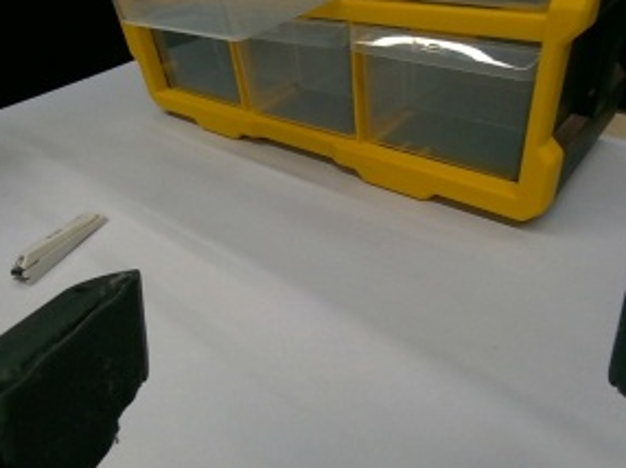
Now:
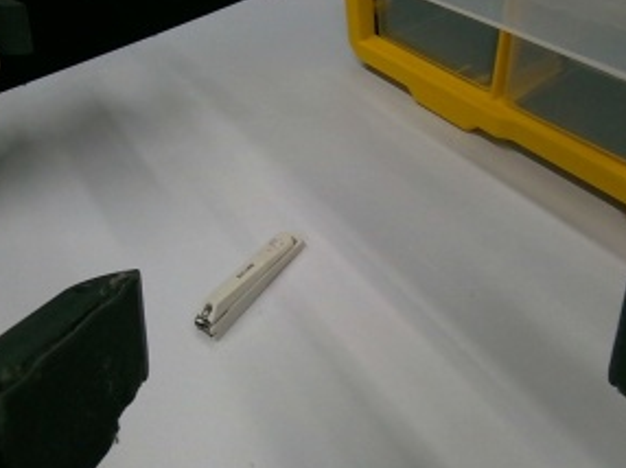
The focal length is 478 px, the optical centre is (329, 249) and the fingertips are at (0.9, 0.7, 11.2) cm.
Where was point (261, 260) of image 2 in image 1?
[67, 227]
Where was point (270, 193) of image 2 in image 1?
[83, 195]
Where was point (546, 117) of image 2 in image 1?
[278, 115]
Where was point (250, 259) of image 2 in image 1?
[59, 227]
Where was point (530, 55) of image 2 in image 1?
[265, 83]
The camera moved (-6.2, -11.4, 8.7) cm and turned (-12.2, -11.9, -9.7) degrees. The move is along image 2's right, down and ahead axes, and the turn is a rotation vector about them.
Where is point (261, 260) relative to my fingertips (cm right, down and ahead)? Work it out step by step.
In image 1: (67, 227)
Lens distortion: small
Without the rotation = (67, 227) rotated by (12.2, 11.9, 9.7) degrees = (192, 94)
Shift in y = 94 − 260 = -166 px
Pixels from centre = 94 − 249 = -155 px
Depth = (focal length × move down − pixels from centre × move ahead) / shift = (478 × (-11.4) − (-155) × 8.7) / (-166) = (-5449.2 − (-1348.5)) / (-166) = -4100.7 / (-166) = 24.7 cm
Right of the camera = (x − centre x) × depth / focal length = (261 − 329) × 24.7 / 478 = -3.5 cm
Down from the camera = (y − centre y) × depth / focal length = (260 − 249) × 24.7 / 478 = 0.6 cm
From the fingertips = (right, down, depth) − fingertips = (-3.5, 0.6, 24.7) − (0.9, 0.7, 11.2) = (-4.4, -0.1, 13.5) cm
Between the fingers? no
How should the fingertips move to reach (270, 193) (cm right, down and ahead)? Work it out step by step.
In image 1: (83, 195)
Lens distortion: small
Without the rotation = (83, 195) rotated by (12.2, 11.9, 9.7) degrees = (209, 64)
Shift in y = 64 − 193 = -129 px
Pixels from centre = 64 − 249 = -185 px
Depth = (focal length × move down − pixels from centre × move ahead) / shift = (478 × (-11.4) − (-185) × 8.7) / (-129) = (-5449.2 − (-1609.5)) / (-129) = -3839.7 / (-129) = 29.8 cm
Right of the camera = (x − centre x) × depth / focal length = (270 − 329) × 29.8 / 478 = -3.7 cm
Down from the camera = (y − centre y) × depth / focal length = (193 − 249) × 29.8 / 478 = -3.5 cm
From the fingertips = (right, down, depth) − fingertips = (-3.7, -3.5, 29.8) − (0.9, 0.7, 11.2) = (-4.6, -4.2, 18.6) cm
Between the fingers? no
